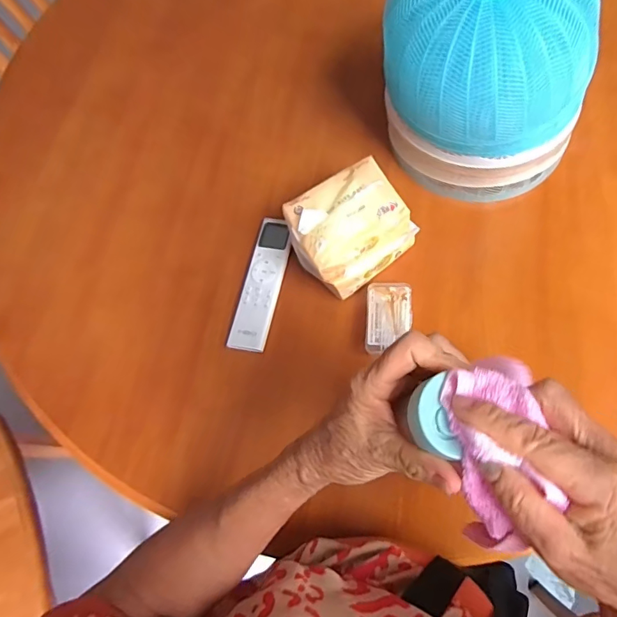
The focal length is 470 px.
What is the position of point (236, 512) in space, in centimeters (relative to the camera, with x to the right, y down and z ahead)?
(-4.2, 13.2, 32.3)

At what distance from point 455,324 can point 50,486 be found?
42.81 inches

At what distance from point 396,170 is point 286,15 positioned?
376mm

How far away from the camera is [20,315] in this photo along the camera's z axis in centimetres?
68.5

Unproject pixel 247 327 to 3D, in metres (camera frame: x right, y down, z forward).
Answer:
(-0.065, 0.022, 0.591)

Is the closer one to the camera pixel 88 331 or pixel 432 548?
pixel 432 548

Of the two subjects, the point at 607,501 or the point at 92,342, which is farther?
the point at 92,342

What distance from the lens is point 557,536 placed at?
0.680 feet

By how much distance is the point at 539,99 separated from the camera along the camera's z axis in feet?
1.432

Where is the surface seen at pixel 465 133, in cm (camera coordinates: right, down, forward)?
(17.3, -19.0, 48.2)

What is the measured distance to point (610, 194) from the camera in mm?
552

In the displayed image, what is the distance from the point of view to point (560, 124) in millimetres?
482

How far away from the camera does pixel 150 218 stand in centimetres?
69.4

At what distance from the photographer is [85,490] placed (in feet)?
4.155

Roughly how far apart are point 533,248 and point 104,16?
30.90 inches

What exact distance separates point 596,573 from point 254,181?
1.965ft

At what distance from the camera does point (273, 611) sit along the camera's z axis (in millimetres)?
305

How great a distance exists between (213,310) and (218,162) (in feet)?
0.749

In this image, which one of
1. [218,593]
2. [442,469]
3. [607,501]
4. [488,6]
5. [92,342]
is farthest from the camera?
[92,342]

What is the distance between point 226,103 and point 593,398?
659 mm

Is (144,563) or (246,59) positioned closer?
(144,563)

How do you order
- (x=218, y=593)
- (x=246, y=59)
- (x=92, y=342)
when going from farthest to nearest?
1. (x=246, y=59)
2. (x=92, y=342)
3. (x=218, y=593)

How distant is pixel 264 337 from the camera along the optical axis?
587 millimetres
